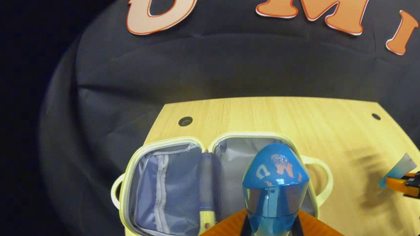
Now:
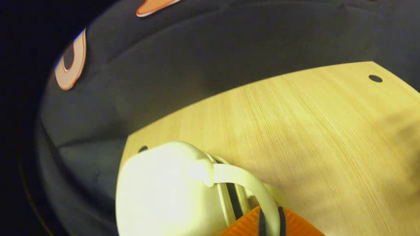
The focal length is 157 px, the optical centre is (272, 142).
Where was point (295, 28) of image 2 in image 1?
[338, 69]
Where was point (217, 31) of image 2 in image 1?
[293, 54]
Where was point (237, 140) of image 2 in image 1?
[281, 133]
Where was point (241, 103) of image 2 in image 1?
[284, 109]
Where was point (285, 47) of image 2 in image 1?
[325, 80]
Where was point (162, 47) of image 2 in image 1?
[253, 47]
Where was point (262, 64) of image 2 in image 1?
[307, 86]
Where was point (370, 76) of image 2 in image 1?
[372, 114]
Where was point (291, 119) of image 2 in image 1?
[318, 128]
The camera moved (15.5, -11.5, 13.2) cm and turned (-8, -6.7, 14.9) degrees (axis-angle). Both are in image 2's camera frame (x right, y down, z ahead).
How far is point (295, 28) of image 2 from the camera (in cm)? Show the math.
Same point in image 1: (338, 69)
Lens distortion: too large to triangulate
Depth ≈ 31.9 cm
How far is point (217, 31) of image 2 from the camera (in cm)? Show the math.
Same point in image 1: (293, 54)
Lens distortion: too large to triangulate
Depth ≈ 26.7 cm
